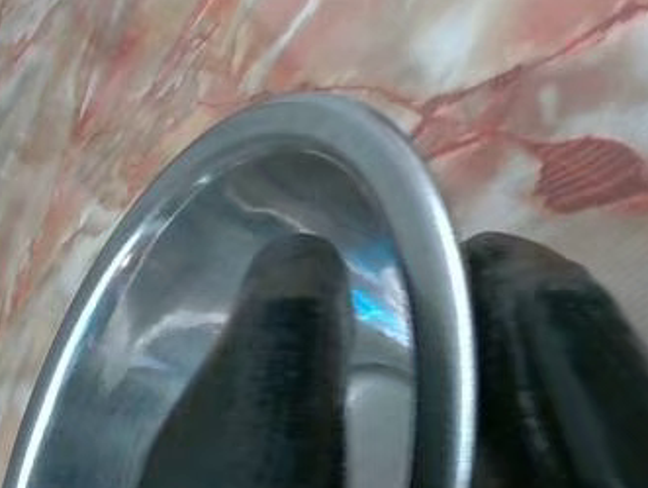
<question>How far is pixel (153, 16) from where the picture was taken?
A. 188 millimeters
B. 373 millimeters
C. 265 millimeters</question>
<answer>B.</answer>
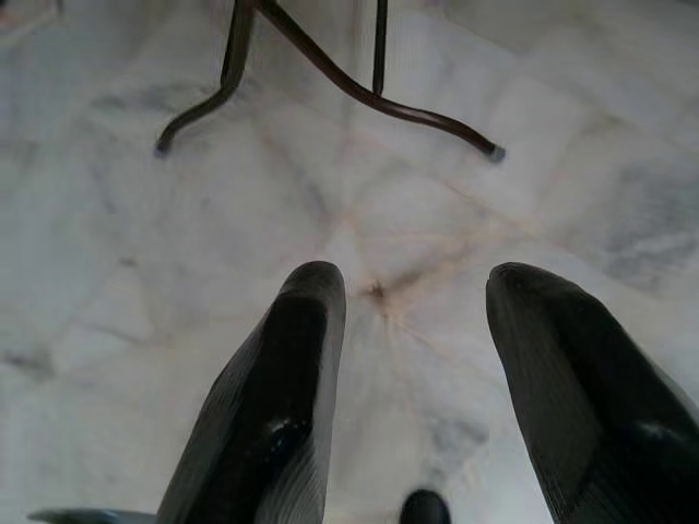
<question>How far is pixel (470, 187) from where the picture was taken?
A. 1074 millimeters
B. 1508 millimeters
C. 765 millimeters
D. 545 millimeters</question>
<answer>C.</answer>
